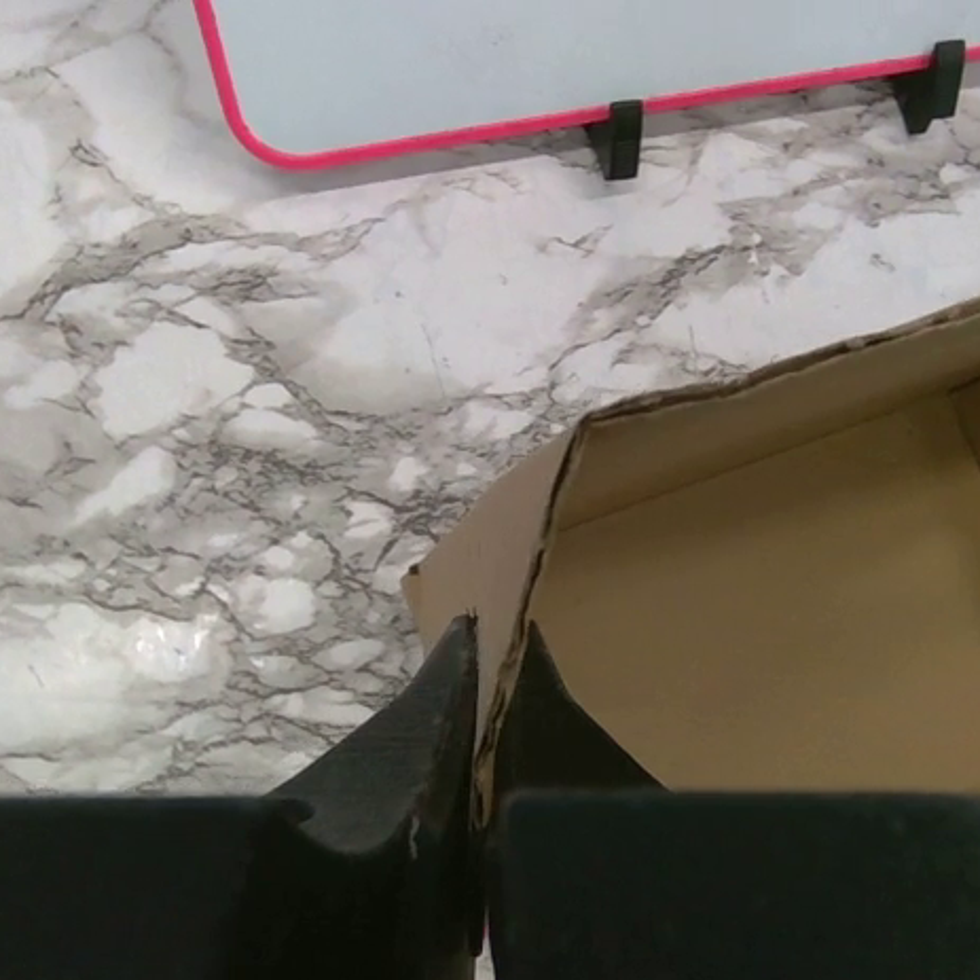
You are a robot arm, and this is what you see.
Q1. With respect to the gripper, is the box located at column 811, row 549 located on the left or on the right?
a: right
b: left
A1. a: right

Q2. Camera-to-box located at column 811, row 549 range?
a: 38.1 cm
b: 53.9 cm
c: 26.9 cm
d: 19.0 cm
A2. a: 38.1 cm

